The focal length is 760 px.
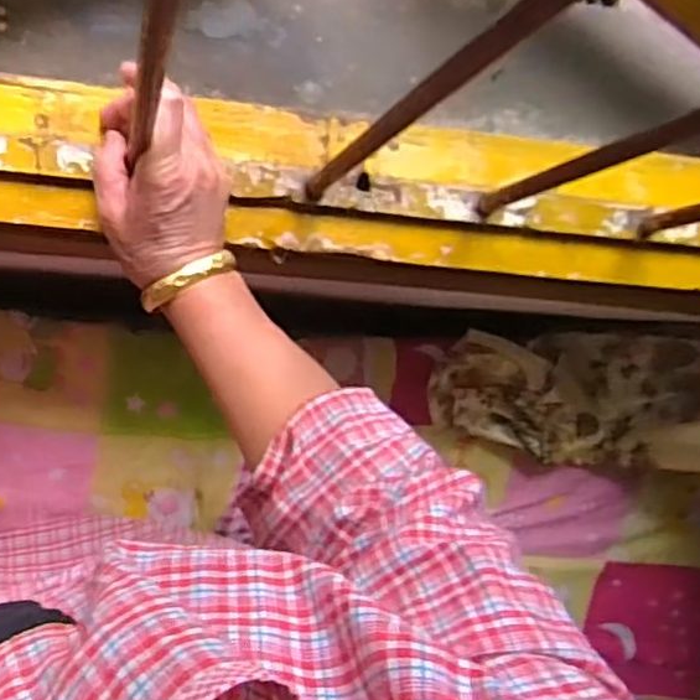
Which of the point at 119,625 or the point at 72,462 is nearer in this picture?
the point at 119,625

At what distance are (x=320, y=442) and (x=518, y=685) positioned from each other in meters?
0.147

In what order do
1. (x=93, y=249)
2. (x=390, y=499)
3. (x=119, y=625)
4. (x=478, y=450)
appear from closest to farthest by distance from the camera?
(x=119, y=625) < (x=390, y=499) < (x=93, y=249) < (x=478, y=450)

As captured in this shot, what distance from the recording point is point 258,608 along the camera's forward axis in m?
0.264

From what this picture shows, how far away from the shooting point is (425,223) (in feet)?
1.806

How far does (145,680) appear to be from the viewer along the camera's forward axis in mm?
186

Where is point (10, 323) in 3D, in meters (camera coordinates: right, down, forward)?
(-0.326, -0.025, 0.687)

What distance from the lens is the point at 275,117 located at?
51.5cm

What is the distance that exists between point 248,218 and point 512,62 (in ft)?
0.788

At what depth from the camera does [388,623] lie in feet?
0.787

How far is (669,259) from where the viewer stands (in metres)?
0.598

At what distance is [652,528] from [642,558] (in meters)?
0.035

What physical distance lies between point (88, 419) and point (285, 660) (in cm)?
51.7

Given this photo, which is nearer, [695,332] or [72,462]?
[72,462]

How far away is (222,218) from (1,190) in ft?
0.466

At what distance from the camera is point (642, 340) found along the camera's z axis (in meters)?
0.858

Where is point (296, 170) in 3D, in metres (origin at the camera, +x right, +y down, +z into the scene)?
(-0.039, -0.116, 0.508)

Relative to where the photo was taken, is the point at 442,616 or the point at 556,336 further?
the point at 556,336

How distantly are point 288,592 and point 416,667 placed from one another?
0.219ft

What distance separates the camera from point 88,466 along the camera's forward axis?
28.32 inches

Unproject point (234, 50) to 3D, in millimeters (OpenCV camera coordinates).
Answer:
(-85, -211, 548)

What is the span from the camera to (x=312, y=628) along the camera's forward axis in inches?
10.30

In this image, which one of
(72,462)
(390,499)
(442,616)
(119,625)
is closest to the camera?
(119,625)
